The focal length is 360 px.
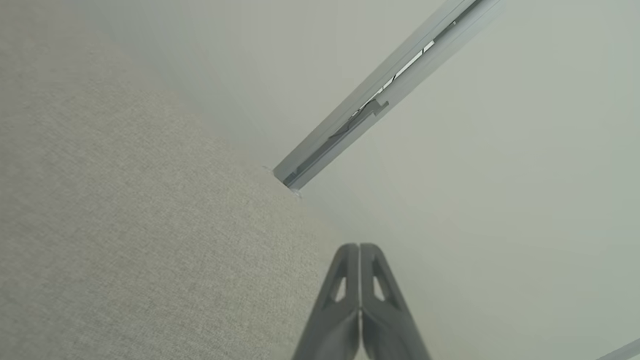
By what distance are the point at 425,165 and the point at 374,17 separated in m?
0.295

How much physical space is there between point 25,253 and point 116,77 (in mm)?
215

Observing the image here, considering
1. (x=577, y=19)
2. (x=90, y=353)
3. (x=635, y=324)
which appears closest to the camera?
(x=90, y=353)

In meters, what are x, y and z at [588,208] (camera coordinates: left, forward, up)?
(-0.621, 0.755, -0.060)

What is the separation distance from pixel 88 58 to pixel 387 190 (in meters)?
0.565

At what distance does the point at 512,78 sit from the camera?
2.189 feet

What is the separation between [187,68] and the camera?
0.690m

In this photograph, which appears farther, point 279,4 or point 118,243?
point 279,4

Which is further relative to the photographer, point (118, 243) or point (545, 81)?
point (545, 81)

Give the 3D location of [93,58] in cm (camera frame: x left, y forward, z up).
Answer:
(19.7, 35.1, 10.5)

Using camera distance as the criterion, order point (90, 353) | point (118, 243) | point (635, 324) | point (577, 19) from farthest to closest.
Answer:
point (635, 324) > point (577, 19) > point (118, 243) > point (90, 353)

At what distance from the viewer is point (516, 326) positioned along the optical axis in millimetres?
909

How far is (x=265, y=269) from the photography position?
30.1cm

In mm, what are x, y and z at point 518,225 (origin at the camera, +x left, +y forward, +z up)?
(-464, 785, -102)

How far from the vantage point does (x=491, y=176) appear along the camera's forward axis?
2.441ft

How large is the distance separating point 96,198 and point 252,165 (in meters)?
0.219

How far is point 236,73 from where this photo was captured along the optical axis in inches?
27.10

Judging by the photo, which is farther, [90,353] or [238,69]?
[238,69]

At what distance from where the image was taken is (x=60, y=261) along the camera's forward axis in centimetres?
19.3

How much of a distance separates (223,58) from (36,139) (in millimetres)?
478

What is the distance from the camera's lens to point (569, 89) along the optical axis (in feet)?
2.178

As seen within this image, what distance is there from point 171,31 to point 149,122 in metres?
0.394

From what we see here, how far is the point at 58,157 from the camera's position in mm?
239
